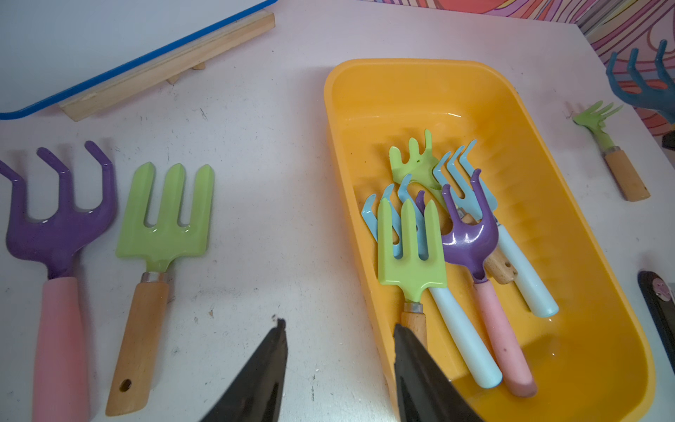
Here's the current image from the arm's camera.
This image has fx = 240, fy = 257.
Please say which is farther from the gripper's fingertips: the green fork at (167, 241) or the pink handle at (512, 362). Answer: pink handle
to avoid bumping into the purple fork at (74, 226), should the gripper go left or right? Answer: right
Is advancing the gripper 19cm enough to take its fingertips past the purple fork at (74, 226)? (Y/N) Answer: Y.
Does the purple fork at (74, 226) need to move down or up in the image so that it reaches the pink handle? Answer: down
